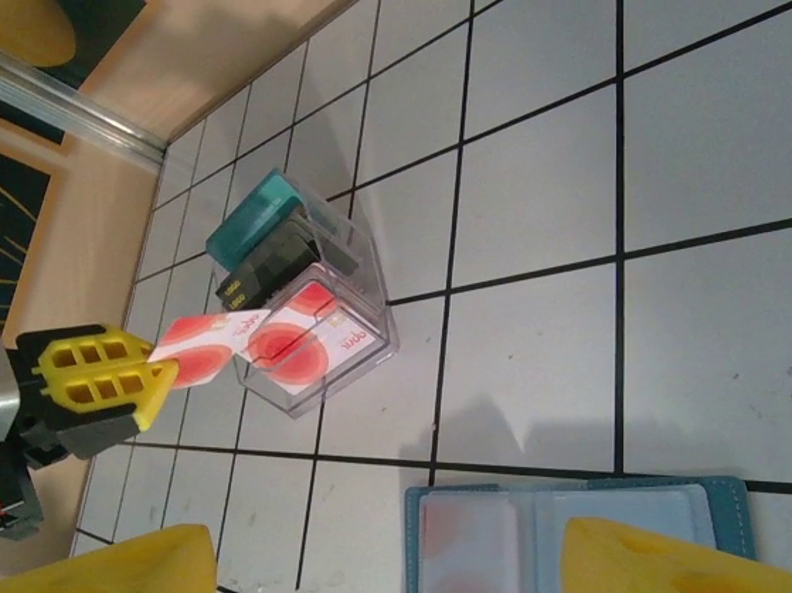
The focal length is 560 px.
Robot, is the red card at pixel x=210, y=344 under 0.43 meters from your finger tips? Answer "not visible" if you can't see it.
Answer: yes
